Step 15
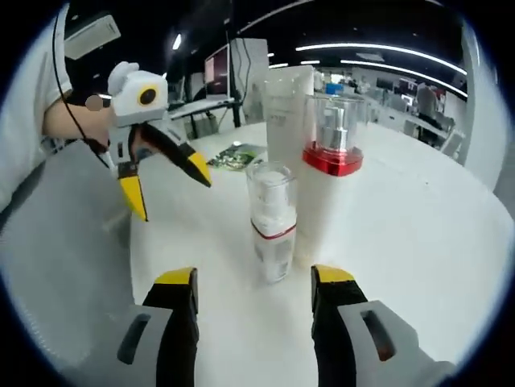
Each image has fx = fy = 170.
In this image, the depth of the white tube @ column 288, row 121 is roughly thirteen centimetres.
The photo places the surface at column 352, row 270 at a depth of sixteen centimetres.
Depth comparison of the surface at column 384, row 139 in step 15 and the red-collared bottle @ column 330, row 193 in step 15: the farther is the surface at column 384, row 139 in step 15.
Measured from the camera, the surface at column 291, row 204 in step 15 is eleven centimetres away.
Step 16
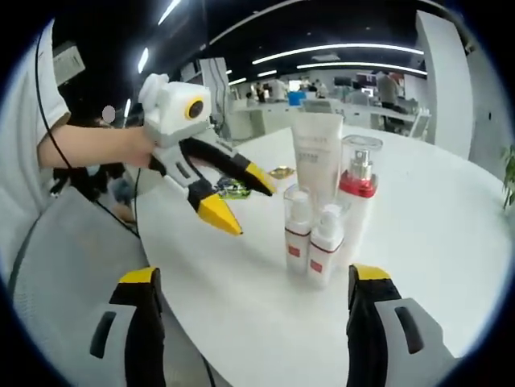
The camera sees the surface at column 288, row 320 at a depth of fifteen centimetres.
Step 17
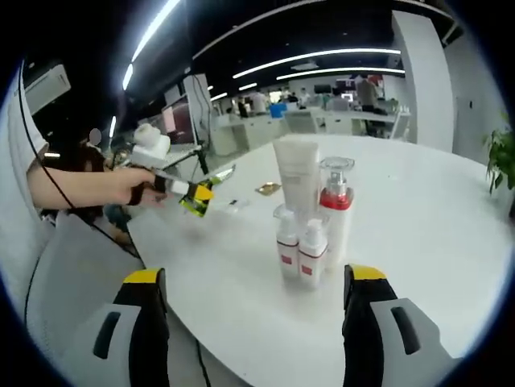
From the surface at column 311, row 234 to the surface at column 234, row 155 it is three hundred fifty-four centimetres.
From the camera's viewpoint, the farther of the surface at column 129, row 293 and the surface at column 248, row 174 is the surface at column 248, row 174.
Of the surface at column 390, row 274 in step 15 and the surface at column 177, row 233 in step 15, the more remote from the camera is the surface at column 177, row 233 in step 15.
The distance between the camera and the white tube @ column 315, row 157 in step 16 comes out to seventeen centimetres.
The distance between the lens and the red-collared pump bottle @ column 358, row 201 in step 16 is fourteen centimetres.
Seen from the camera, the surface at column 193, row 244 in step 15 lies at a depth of twenty-one centimetres.
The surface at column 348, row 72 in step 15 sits three hundred thirty-two centimetres from the camera.
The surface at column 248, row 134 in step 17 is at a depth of three hundred nine centimetres.
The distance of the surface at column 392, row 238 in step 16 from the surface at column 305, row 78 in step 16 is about five hundred thirty-two centimetres.
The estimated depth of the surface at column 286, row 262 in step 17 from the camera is twenty-two centimetres.
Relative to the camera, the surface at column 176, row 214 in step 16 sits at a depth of thirty-eight centimetres.
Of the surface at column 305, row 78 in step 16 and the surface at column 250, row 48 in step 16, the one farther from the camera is the surface at column 305, row 78 in step 16.
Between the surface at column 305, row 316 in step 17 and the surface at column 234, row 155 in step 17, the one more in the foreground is the surface at column 305, row 316 in step 17.
